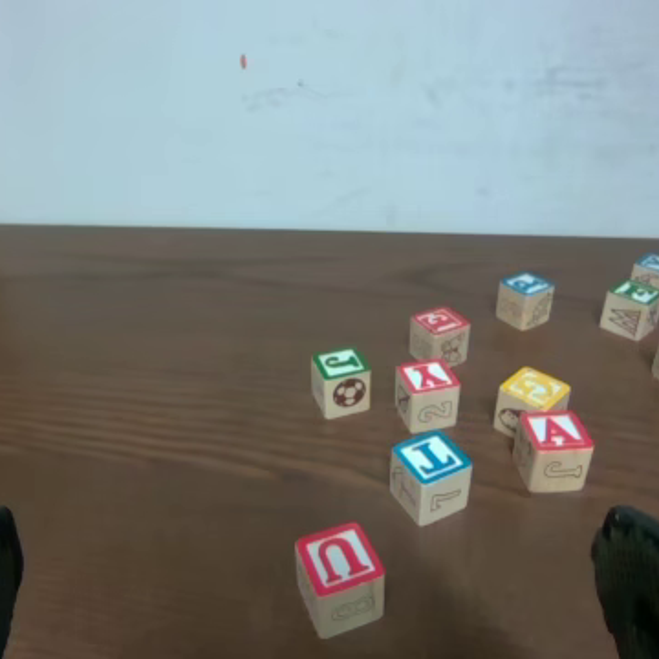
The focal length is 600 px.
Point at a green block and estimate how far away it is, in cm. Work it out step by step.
Pixel: (341, 363)
Opposite edges: (319, 367), (364, 358)
Size in the image = √((364 − 319)² + (367 − 358)²) = 46 px
True size ≈ 2.9 cm
Distance from the camera = focal length × true size ÷ size in the image = 600 × 2.9 ÷ 46 = 37.8 cm
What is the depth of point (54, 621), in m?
0.26
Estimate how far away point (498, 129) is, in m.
0.55
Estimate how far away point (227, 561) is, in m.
0.29
